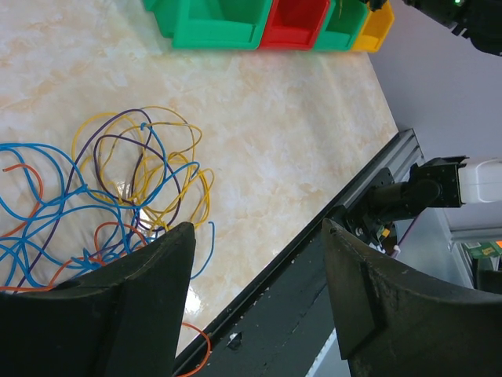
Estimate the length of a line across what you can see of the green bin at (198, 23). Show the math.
True size ~ 12.0 cm
Edge pixels: (158, 24), (264, 24)
Size in the image = 264 - 158 = 106 px
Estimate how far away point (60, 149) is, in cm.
24.1
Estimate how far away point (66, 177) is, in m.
0.240
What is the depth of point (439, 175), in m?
0.426
